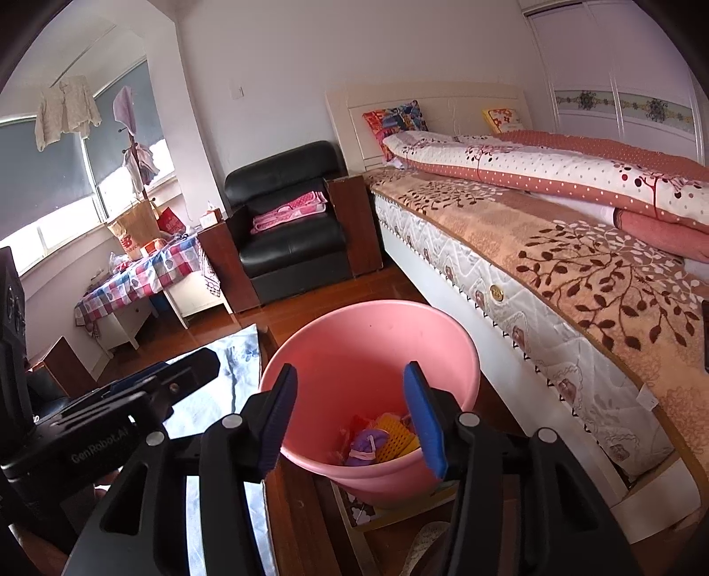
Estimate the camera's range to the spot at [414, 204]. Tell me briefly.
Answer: Depth: 815 mm.
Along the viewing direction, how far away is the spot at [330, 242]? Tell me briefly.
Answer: Approximately 1368 mm.
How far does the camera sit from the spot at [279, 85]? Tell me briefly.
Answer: I'd say 1465 mm.
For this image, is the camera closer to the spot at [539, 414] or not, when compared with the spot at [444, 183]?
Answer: Yes.
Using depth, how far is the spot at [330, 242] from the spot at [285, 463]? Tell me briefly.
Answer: 1216 mm or so.
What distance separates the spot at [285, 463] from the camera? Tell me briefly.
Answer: The camera is 247 mm from the spot at [285, 463].
